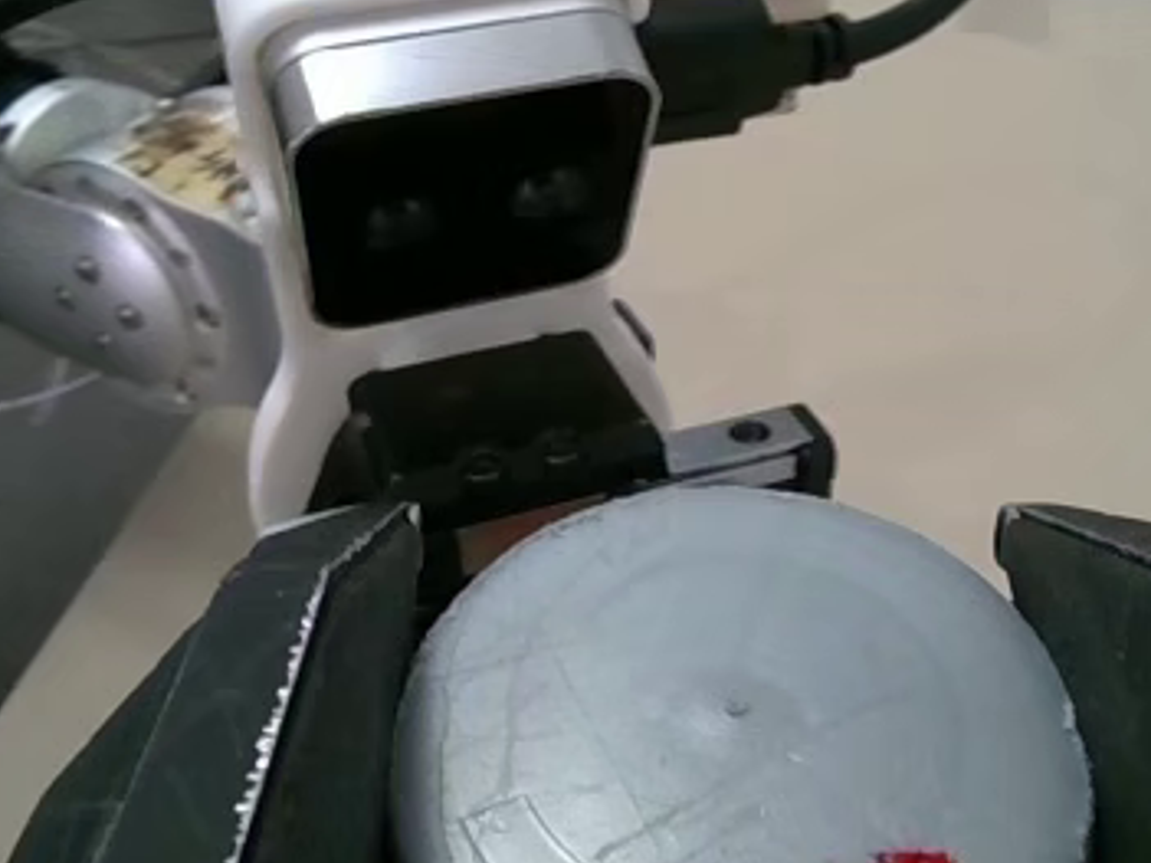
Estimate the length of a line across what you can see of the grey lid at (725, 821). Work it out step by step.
True size ≈ 4.1 cm
Edges: (398, 821), (1090, 821)
Size in the image = 1090 − 398 = 692 px
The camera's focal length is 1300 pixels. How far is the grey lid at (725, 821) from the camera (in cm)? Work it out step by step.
Depth = focal length × true size ÷ size in the image = 1300 × 4.1 ÷ 692 = 7.7 cm
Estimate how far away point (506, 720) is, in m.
0.082
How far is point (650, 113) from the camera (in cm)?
14.0
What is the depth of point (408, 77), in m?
0.128
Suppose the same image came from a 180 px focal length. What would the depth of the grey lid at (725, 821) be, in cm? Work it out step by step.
Depth = focal length × true size ÷ size in the image = 180 × 4.1 ÷ 692 = 1.1 cm
